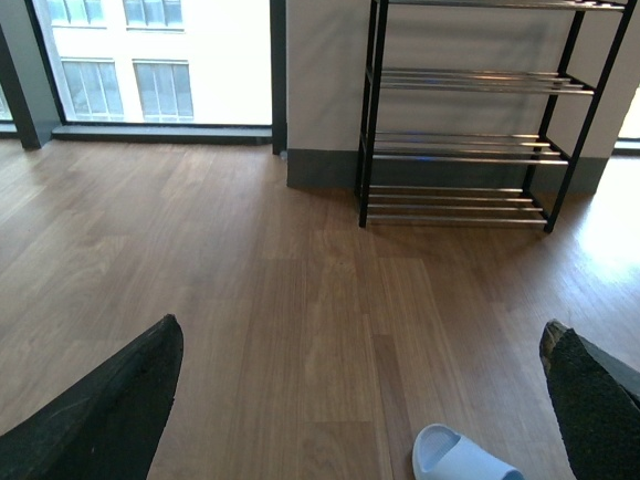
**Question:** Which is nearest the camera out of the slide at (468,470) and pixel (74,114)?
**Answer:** Going with the slide at (468,470).

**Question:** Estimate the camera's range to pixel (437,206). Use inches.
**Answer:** I'd estimate 48.4 inches.

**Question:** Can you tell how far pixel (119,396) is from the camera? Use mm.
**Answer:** Its depth is about 76 millimeters.

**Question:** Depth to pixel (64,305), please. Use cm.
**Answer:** The camera is 84.7 centimeters from pixel (64,305).

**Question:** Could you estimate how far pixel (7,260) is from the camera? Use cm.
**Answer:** It's 97.8 centimeters away.

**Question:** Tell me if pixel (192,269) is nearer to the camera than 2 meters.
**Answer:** yes

